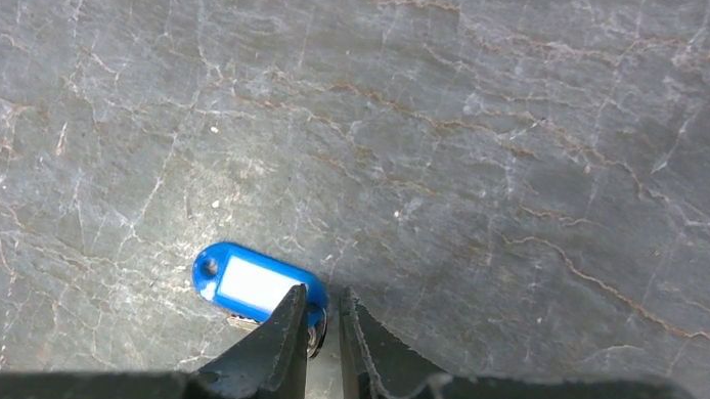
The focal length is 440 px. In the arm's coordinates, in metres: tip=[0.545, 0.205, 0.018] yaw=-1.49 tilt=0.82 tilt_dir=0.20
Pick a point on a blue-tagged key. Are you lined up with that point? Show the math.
Blue-tagged key: at (243, 280)
Where the gripper would land, going straight down: (324, 291)
Error right in the image ≈ -0.029 m
Error up in the image ≈ 0.003 m
Image right, in the arm's axes = (cos(yaw), sin(yaw)) = (cos(-1.49), sin(-1.49)) = (0.081, -0.997)
Image up, in the arm's axes = (-sin(yaw), cos(yaw)) = (0.997, 0.081)
Move = error right · image right + error up · image up = -0.029 · (0.081, -0.997) + 0.003 · (0.997, 0.081) = (0.001, 0.029) m
New position = tip + move = (0.545, 0.205) + (0.001, 0.029) = (0.546, 0.234) m
Length of the move = √(0.001² + 0.029²) = 0.029 m
Lined up (within 0.02 m)? 0.029 ≥ 0.02, so no
